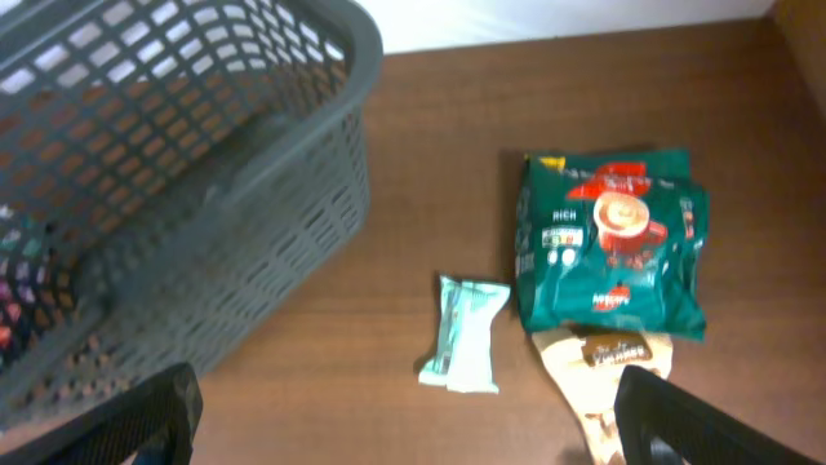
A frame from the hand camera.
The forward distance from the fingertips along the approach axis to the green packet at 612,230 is 13.1 in.
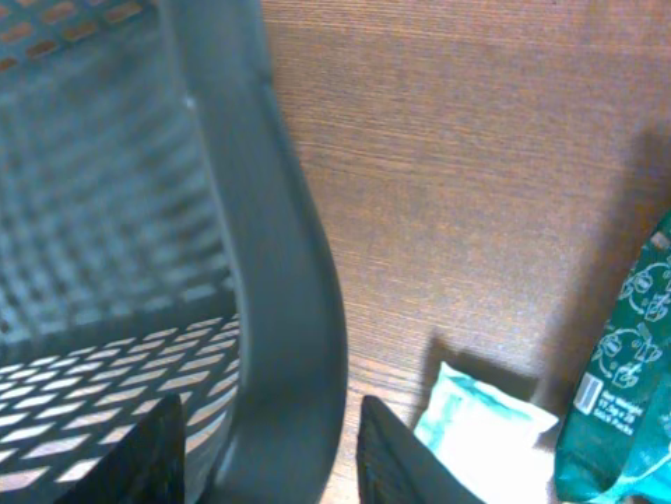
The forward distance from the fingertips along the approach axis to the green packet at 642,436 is 4.7 in.
